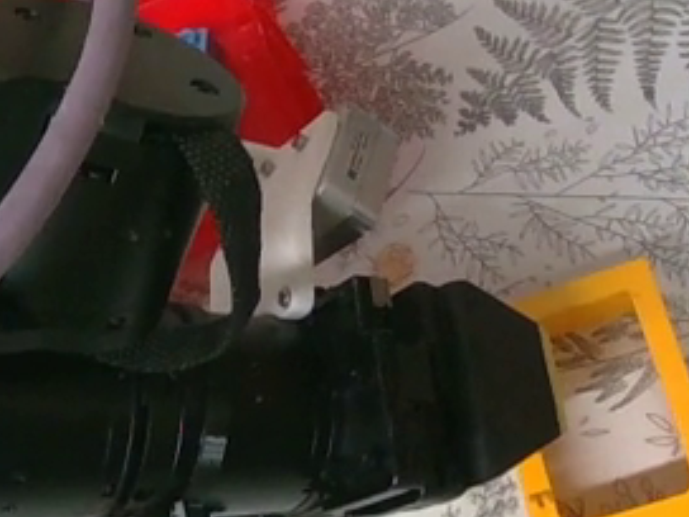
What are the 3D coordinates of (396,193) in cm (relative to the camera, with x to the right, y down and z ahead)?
(2.3, -2.7, 42.1)

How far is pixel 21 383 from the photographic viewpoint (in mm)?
218

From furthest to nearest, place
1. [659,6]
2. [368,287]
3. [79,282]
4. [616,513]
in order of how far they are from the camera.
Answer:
[659,6]
[616,513]
[368,287]
[79,282]

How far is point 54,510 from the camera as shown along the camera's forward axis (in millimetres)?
229

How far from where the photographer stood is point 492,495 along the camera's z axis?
0.357m

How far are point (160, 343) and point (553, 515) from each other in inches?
6.15

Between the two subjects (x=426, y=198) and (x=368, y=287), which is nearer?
(x=368, y=287)

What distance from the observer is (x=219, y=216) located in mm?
211

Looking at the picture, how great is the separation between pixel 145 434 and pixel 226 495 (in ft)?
0.099

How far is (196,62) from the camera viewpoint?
21.6 cm

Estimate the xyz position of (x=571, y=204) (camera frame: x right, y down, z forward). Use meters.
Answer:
(0.090, -0.022, 0.388)

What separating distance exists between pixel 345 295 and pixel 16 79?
0.389 feet

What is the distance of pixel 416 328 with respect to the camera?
0.280m

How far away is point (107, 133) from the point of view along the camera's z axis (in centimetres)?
18.7

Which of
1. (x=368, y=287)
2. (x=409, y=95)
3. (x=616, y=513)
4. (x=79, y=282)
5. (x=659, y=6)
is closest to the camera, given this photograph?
(x=79, y=282)

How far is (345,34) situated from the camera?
46.4 cm

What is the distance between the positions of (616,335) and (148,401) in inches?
7.58

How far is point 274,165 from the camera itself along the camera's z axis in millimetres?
313

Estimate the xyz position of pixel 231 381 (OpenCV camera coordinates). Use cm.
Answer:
(-2.8, 3.1, 25.1)

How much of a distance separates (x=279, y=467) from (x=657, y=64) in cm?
24.0

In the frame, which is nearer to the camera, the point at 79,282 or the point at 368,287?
the point at 79,282

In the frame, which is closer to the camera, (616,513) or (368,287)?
(368,287)

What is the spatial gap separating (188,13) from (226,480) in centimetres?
31.1
